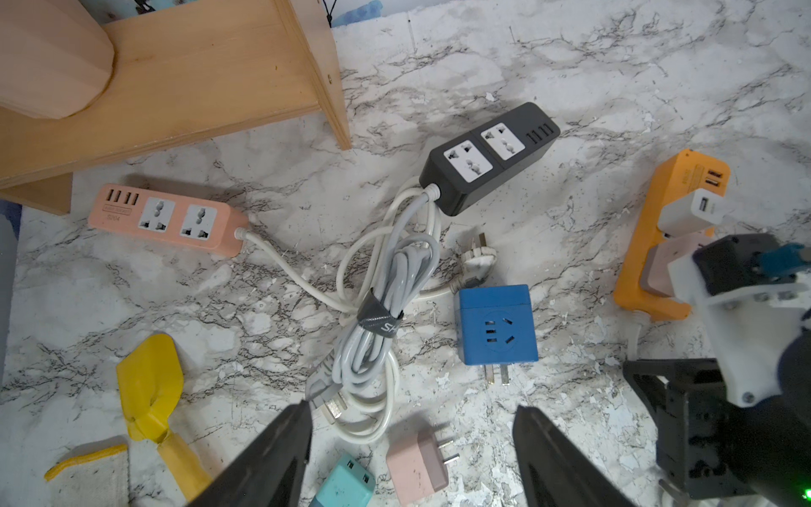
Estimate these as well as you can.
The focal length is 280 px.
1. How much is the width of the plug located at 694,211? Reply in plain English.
Width-wise, the plug located at 694,211 comes in at 3.0 centimeters.
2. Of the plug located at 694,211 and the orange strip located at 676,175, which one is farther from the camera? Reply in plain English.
Out of the orange strip located at 676,175 and the plug located at 694,211, the one further from the camera is the orange strip.
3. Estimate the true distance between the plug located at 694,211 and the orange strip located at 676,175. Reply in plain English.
A string stretched from the plug located at 694,211 to the orange strip located at 676,175 would measure 6.5 centimeters.
